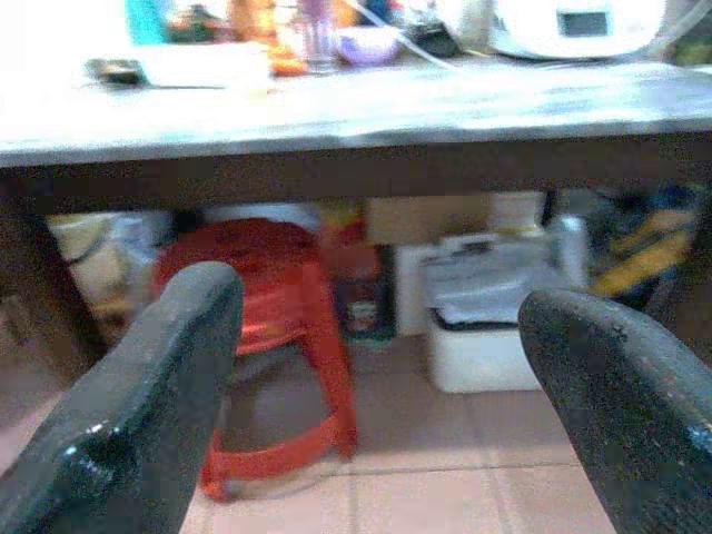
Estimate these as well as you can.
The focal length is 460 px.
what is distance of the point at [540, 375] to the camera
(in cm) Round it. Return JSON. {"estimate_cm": 10}
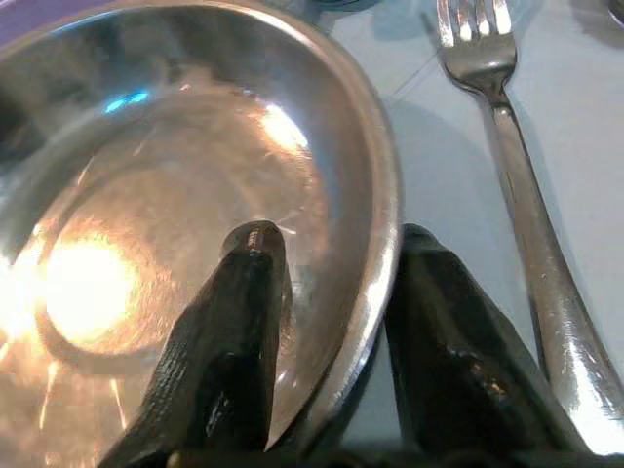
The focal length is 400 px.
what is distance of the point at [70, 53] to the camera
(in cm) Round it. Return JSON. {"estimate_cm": 15}
